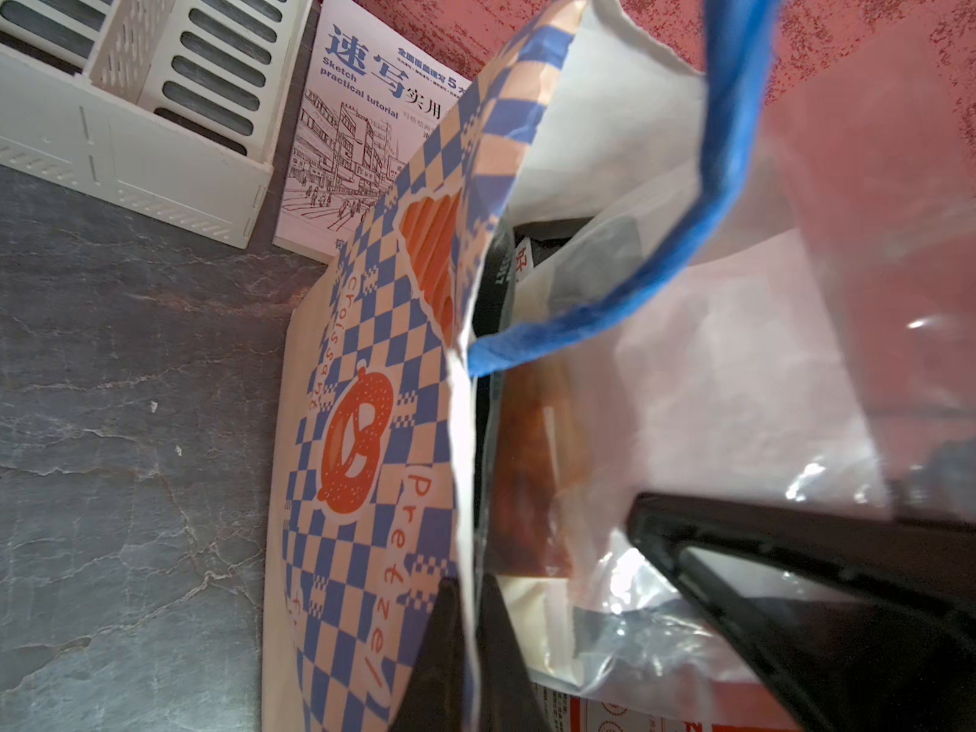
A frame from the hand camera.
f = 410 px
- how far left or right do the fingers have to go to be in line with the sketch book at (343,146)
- 10.9 centimetres left
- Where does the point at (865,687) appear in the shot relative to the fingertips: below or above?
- below
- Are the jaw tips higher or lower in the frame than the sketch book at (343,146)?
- lower
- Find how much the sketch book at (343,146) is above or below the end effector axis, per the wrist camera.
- 8.4 centimetres up
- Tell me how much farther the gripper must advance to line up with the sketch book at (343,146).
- 33.8 centimetres
